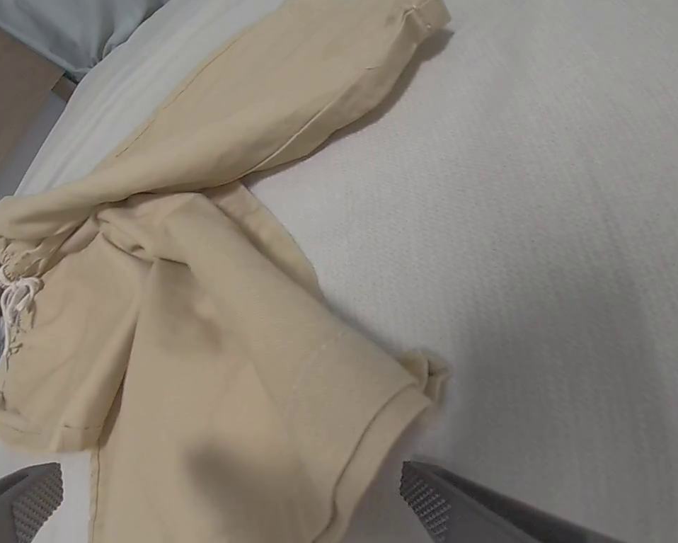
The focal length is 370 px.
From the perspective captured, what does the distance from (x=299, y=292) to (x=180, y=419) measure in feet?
0.26

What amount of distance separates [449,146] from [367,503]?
0.429ft

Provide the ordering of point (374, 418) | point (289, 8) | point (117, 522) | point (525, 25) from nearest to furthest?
point (374, 418)
point (117, 522)
point (525, 25)
point (289, 8)

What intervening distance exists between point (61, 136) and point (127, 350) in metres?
0.84

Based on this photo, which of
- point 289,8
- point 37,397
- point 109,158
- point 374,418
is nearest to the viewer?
point 374,418

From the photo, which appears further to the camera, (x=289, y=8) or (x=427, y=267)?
(x=289, y=8)

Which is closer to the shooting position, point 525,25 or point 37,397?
point 525,25

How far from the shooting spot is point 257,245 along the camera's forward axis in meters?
0.17

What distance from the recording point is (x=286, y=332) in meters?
0.11

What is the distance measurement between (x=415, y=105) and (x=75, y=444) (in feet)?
0.80

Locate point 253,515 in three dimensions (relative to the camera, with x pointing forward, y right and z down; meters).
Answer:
(0.111, -0.026, 0.085)

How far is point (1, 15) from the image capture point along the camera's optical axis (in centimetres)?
74.6

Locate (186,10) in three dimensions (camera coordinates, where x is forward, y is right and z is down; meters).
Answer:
(0.610, -0.275, -0.537)

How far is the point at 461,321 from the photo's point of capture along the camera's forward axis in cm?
11.6

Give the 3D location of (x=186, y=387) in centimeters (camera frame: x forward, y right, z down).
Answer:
(14.4, -6.4, 5.1)

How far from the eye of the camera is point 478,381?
0.346 feet

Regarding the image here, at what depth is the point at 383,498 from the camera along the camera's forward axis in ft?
0.33

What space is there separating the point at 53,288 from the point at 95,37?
1178 millimetres

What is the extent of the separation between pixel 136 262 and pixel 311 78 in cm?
14.1

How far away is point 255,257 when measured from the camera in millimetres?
140

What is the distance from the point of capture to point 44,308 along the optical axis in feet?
0.91

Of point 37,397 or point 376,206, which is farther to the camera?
point 37,397

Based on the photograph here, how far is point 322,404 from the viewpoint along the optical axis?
0.09 meters
